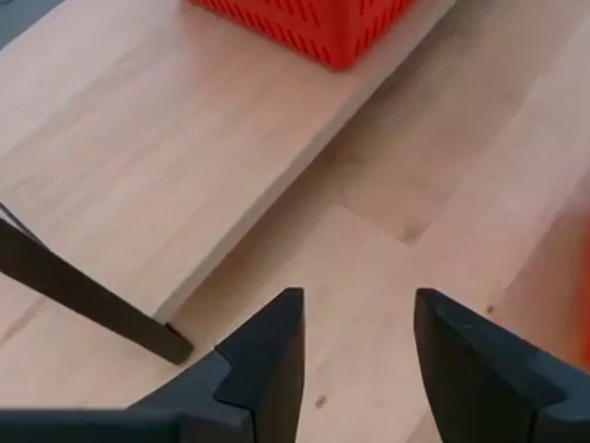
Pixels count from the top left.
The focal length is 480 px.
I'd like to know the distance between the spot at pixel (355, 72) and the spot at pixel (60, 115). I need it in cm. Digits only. 15.7
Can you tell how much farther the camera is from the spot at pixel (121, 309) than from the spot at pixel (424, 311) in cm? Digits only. 7.6
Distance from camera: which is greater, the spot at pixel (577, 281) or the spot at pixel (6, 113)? spot at pixel (6, 113)
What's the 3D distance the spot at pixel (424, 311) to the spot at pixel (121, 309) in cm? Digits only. 11.7
